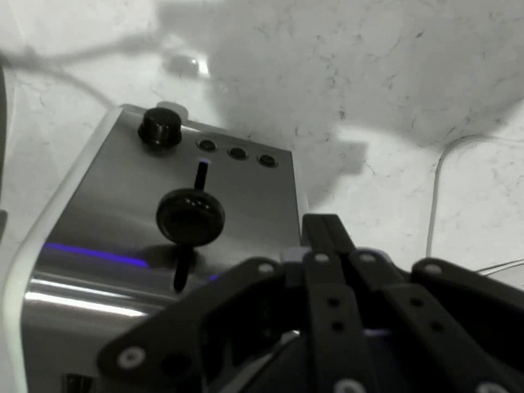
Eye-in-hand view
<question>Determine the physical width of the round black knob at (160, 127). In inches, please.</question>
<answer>1.1in</answer>
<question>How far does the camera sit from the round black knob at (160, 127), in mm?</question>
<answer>262mm</answer>
